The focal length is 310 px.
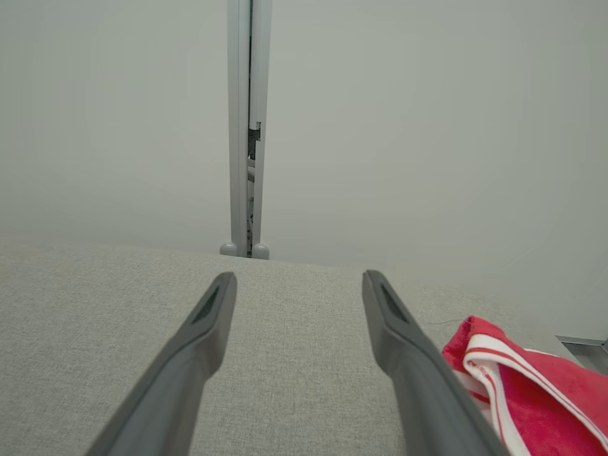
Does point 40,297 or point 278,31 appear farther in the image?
point 278,31

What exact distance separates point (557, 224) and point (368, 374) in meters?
0.67

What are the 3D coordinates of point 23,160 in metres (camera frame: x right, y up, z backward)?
(-0.578, 0.140, -0.624)

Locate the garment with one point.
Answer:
(562, 399)

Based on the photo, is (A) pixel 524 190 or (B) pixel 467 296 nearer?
(B) pixel 467 296

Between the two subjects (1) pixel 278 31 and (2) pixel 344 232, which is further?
(2) pixel 344 232

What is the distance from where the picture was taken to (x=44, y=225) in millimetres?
678

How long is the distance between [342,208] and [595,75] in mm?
508

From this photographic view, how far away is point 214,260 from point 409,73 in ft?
1.54

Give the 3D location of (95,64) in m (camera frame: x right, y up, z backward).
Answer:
(-0.376, 0.294, -0.563)

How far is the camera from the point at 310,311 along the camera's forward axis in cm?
32.3

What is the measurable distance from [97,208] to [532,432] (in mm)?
780

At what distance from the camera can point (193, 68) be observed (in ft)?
1.87

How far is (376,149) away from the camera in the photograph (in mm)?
629

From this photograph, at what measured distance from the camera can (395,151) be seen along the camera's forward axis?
0.63 meters

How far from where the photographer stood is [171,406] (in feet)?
0.19

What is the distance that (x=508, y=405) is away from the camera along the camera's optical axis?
177mm

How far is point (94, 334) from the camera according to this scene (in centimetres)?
25.2
